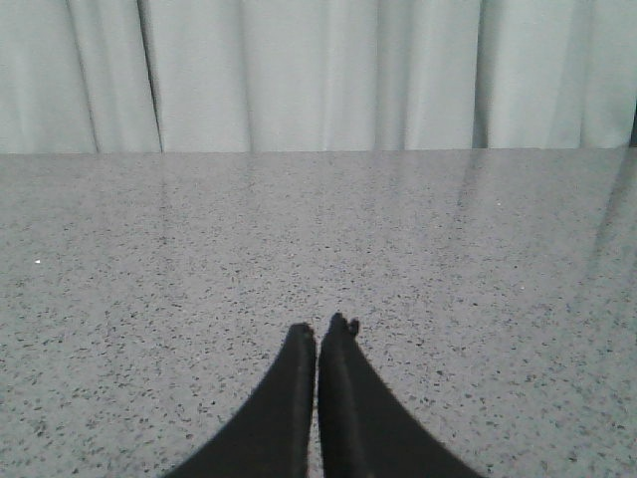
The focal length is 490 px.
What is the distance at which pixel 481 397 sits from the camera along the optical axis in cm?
23.2

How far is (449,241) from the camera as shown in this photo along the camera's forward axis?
390mm

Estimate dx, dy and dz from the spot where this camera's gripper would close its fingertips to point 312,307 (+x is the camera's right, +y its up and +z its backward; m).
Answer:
(-0.004, -0.020, -0.181)

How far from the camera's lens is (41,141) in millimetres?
546

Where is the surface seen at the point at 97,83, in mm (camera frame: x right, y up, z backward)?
(-239, 146, -533)

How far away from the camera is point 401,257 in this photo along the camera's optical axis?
363 millimetres

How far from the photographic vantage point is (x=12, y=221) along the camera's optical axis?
15.87 inches

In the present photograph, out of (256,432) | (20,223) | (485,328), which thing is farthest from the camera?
(20,223)

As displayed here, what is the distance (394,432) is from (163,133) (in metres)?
0.55

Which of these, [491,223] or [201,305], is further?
[491,223]

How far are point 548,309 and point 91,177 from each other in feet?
1.42

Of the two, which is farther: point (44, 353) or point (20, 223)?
point (20, 223)

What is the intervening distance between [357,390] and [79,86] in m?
0.55

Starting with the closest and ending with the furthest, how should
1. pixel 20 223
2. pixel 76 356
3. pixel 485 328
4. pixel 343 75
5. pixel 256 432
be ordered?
1. pixel 256 432
2. pixel 76 356
3. pixel 485 328
4. pixel 20 223
5. pixel 343 75

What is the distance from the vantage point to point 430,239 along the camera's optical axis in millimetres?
391

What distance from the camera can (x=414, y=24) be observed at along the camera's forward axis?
1.885 ft

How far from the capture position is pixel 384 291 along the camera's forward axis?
31.7 cm

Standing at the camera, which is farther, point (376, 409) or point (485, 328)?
point (485, 328)

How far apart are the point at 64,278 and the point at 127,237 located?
0.07m

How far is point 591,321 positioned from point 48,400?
29.2 centimetres

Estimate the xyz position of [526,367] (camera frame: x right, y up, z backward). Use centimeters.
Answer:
(10.6, -7.6, -25.3)

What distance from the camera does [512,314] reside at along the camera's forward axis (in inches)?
11.72

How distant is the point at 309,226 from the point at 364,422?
33.7 cm

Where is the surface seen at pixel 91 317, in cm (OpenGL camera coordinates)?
(-13.0, -5.6, -28.3)

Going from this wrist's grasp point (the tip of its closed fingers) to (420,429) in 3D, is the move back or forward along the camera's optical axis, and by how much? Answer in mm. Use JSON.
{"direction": "back", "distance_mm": 43}

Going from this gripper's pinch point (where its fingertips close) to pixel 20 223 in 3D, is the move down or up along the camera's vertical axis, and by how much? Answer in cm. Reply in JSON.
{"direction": "up", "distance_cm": 2.9}

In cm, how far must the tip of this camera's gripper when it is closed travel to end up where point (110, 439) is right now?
13.5
